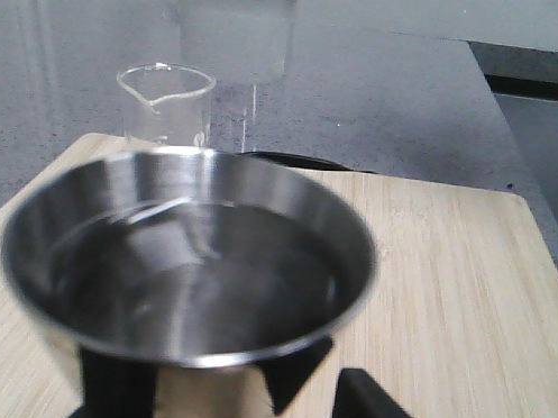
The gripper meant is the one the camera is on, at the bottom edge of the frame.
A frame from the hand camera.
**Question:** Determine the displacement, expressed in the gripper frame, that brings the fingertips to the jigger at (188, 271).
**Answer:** left 0.4 inches, then up 1.2 inches, then forward 0.0 inches

